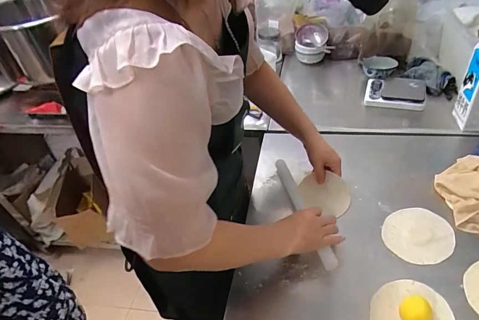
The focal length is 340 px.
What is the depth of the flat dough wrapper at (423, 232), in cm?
68.1
